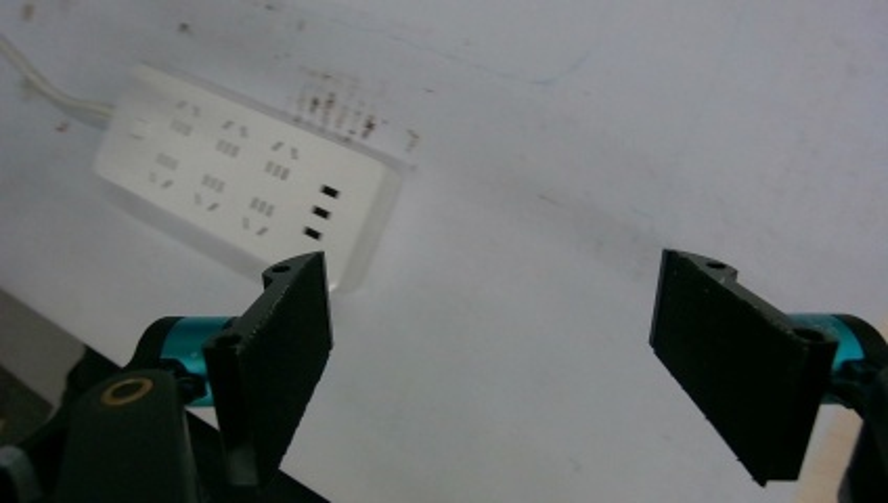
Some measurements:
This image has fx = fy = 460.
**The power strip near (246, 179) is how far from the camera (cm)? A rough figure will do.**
Approximately 29 centimetres

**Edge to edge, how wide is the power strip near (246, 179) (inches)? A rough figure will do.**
Approximately 3 inches

